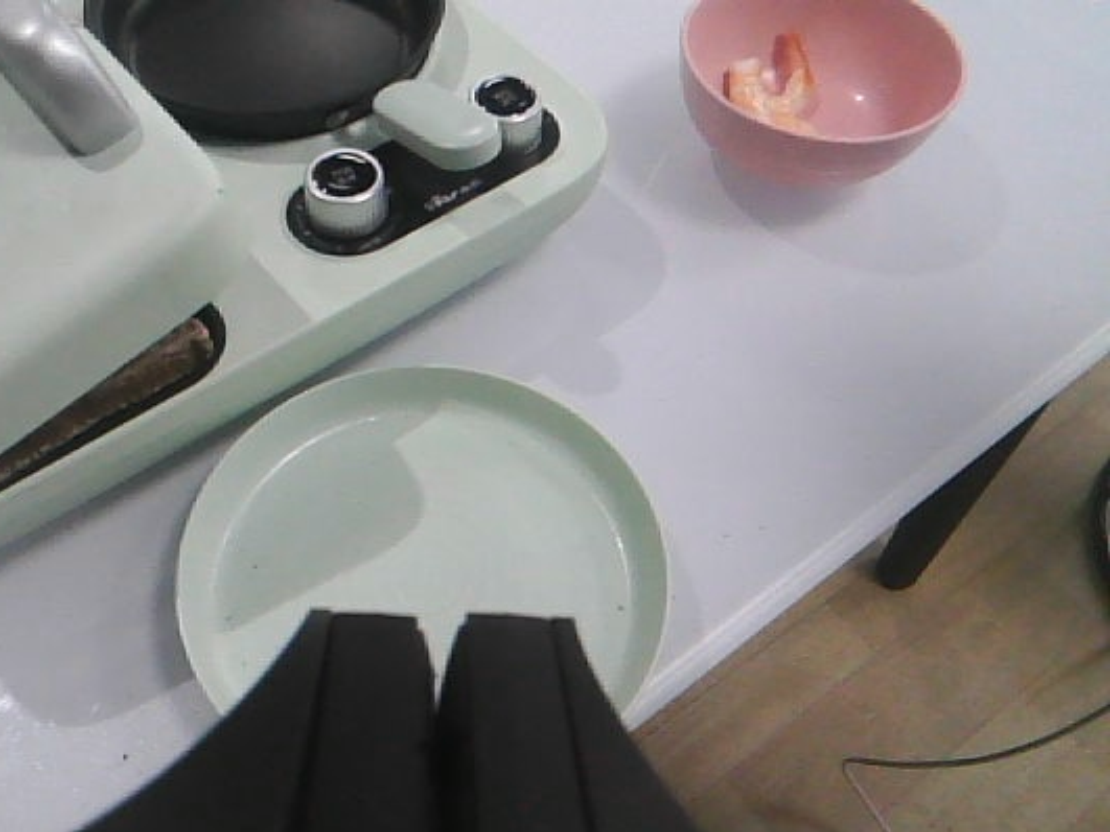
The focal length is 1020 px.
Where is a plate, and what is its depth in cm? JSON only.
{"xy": [433, 496], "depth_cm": 41.7}
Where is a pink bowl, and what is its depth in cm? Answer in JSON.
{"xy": [889, 67], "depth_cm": 52.5}
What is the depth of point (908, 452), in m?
0.440
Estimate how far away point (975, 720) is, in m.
1.197
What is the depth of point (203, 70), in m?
0.479
